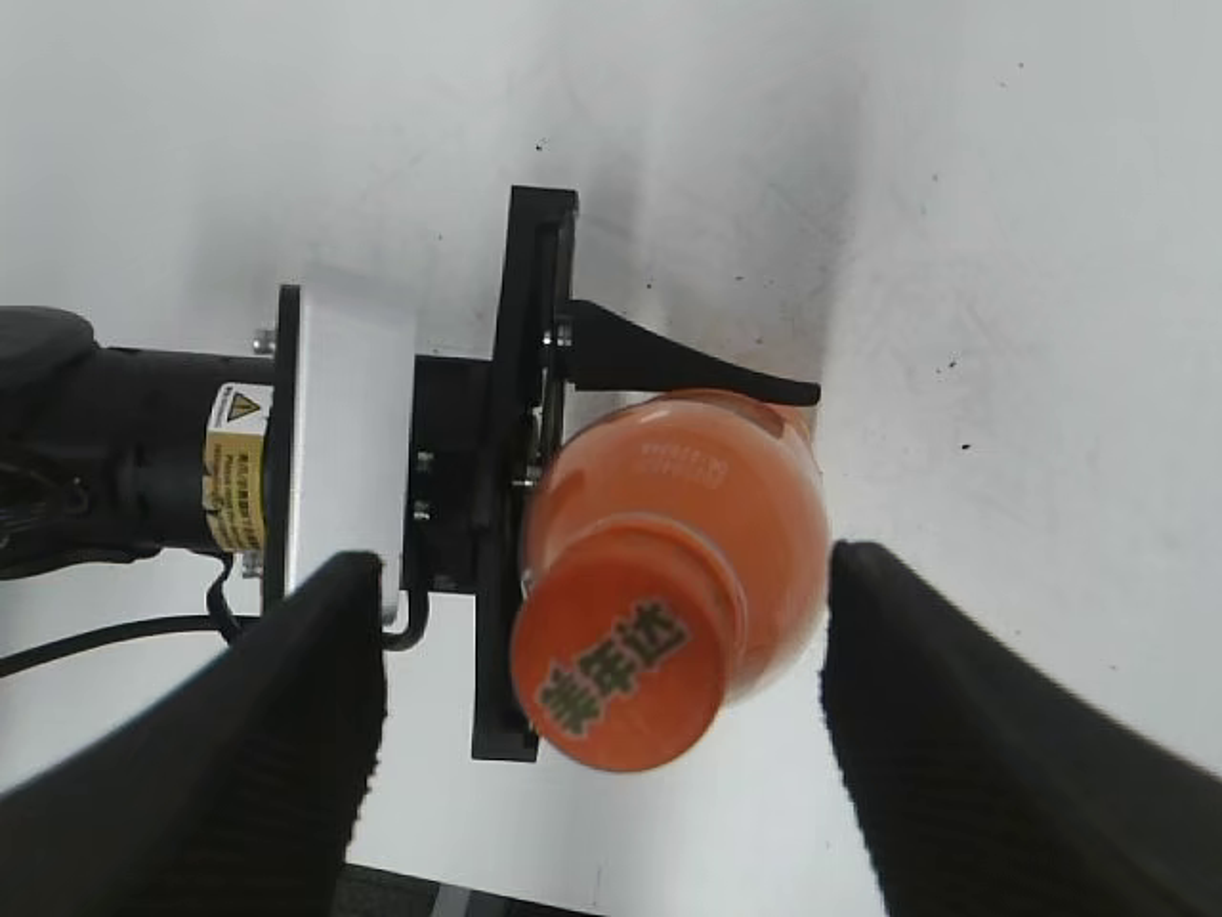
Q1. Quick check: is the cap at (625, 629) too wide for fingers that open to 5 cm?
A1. no

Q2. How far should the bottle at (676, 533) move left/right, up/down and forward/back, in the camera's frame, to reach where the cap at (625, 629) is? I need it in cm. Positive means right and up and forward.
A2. [-0.8, -1.1, -1.4]

